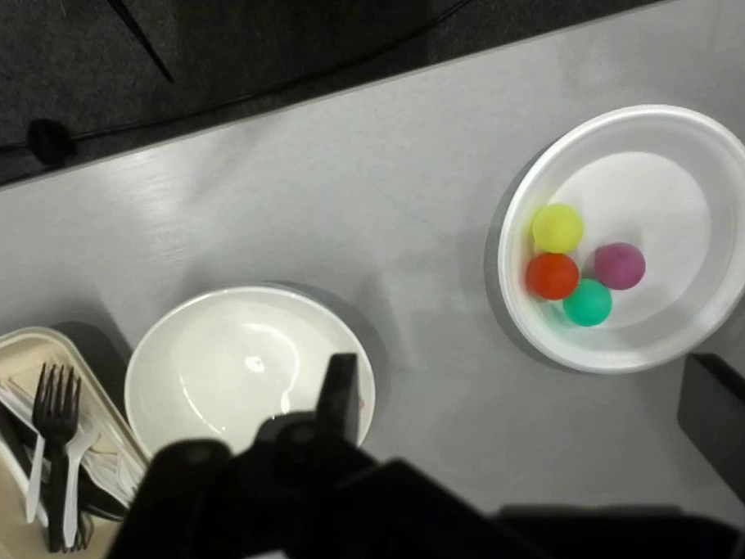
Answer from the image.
The real-world width of the orange-red ball at (553, 277) is close to 43 millimeters.
The real-world width of the yellow ball at (558, 227) is close to 40 millimeters.
A straight line from the orange-red ball at (553, 277) to the yellow ball at (558, 227) would be 38 millimeters long.
